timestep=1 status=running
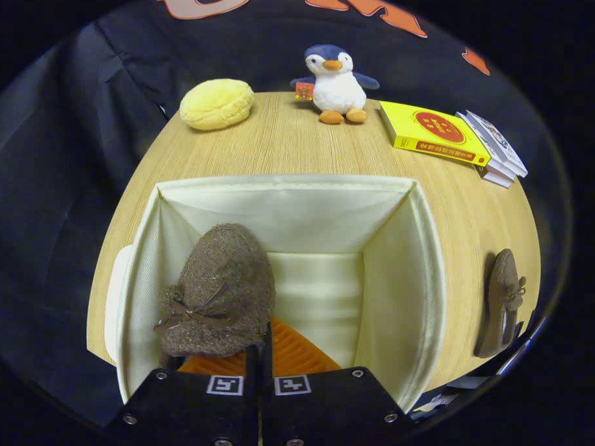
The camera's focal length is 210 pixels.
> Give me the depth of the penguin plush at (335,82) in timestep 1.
Seen from the camera, the penguin plush at (335,82) in timestep 1 lies at a depth of 348mm.
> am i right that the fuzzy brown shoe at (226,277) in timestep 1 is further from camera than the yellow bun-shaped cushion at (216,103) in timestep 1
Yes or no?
No.
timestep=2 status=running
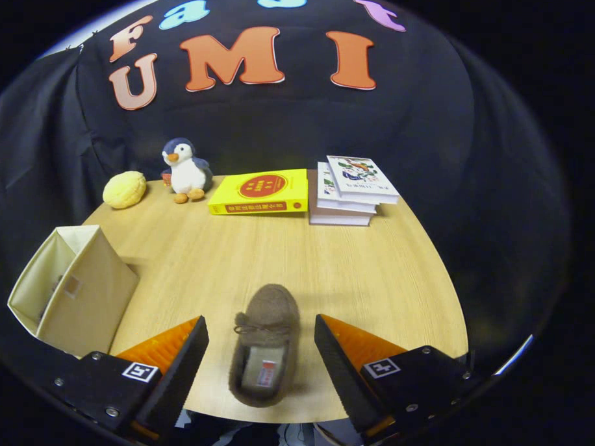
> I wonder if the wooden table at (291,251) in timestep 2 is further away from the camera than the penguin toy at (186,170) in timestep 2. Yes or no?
No.
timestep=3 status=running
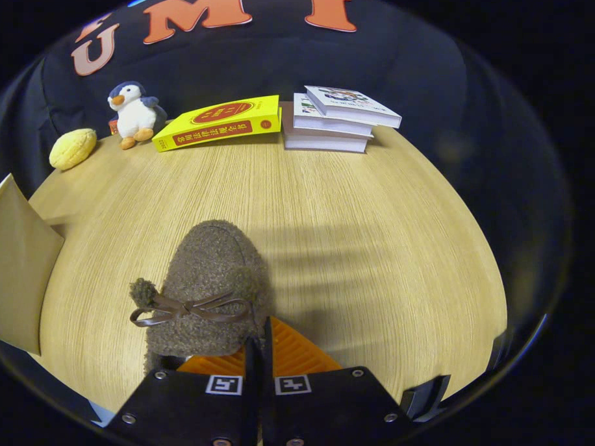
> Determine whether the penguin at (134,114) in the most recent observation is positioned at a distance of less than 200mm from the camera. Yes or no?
No.
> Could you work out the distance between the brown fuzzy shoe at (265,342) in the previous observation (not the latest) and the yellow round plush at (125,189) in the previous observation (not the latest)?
The distance of the brown fuzzy shoe at (265,342) in the previous observation (not the latest) from the yellow round plush at (125,189) in the previous observation (not the latest) is about 685mm.
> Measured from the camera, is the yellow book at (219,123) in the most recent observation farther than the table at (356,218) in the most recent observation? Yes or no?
Yes.
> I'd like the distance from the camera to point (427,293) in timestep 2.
Relative to the camera, point (427,293) in timestep 2 sits at a depth of 358mm.
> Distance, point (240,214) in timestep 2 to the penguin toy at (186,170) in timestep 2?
Measured point to point, point (240,214) in timestep 2 and the penguin toy at (186,170) in timestep 2 are 245mm apart.
